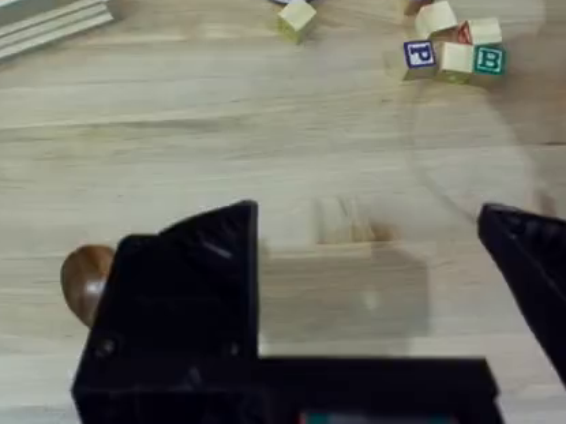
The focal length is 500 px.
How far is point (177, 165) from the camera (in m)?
0.52
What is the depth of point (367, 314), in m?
0.47
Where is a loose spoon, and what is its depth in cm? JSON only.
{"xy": [86, 278], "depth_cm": 47.2}
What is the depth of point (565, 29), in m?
0.53
